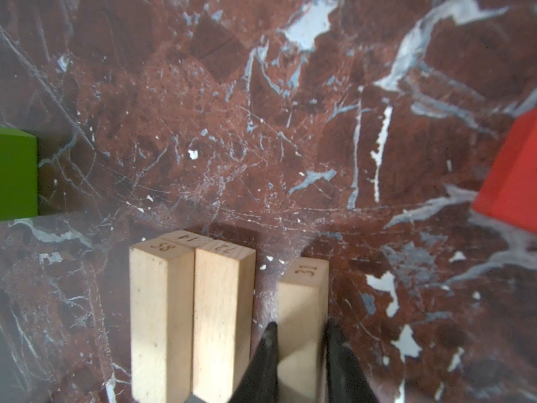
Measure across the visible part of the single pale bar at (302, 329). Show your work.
True span: about 1.6 cm
Edges: (278, 329), (323, 330)
Span in pixels = sqrt((323 - 278)^2 + (330 - 329)^2) = 45 px
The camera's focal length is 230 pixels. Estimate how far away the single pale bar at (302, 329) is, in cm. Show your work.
Depth = focal length * true span / span in pixels = 230 * 1.6 / 45 = 8.2 cm
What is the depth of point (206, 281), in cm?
10.5
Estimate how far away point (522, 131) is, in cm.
6.3
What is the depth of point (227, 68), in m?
0.106
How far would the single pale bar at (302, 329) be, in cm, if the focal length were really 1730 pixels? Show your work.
Depth = focal length * true span / span in pixels = 1730 * 1.6 / 45 = 61.5 cm
